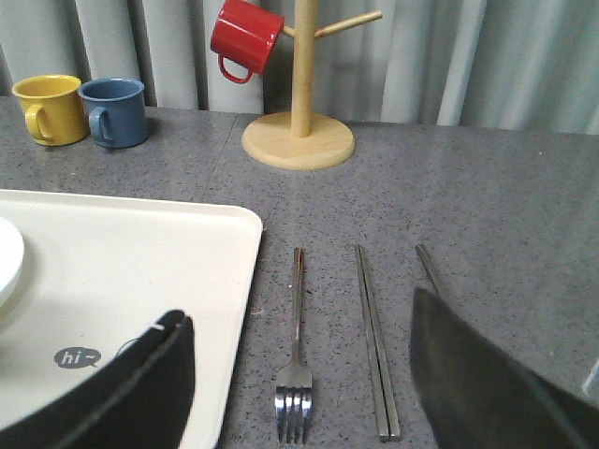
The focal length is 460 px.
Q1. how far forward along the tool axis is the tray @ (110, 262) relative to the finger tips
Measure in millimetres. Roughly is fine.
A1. About 268mm.

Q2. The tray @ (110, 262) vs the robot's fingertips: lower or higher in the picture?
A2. Higher.

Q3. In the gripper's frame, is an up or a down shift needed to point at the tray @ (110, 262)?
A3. Down.

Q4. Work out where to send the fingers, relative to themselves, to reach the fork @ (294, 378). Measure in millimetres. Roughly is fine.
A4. Left 6mm, down 147mm and forward 160mm.

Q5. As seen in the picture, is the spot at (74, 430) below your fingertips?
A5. Yes.

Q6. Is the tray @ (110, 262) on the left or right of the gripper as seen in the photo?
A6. Left.

